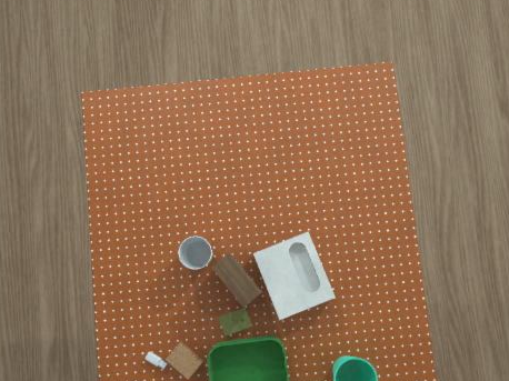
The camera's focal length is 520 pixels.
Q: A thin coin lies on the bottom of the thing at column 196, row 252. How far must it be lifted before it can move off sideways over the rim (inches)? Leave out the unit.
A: 3
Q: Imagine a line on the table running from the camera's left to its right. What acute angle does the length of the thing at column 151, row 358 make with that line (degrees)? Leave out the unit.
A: 30
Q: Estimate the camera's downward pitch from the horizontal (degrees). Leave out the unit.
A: 81
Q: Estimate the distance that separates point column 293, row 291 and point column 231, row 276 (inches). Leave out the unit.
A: 5
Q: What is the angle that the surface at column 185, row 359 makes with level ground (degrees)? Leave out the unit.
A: 1
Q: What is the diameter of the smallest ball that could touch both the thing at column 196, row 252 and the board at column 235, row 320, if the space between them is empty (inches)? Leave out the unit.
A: 4
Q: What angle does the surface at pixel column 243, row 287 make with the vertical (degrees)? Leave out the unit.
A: 90
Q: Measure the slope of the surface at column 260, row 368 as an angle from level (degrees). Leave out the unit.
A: 0
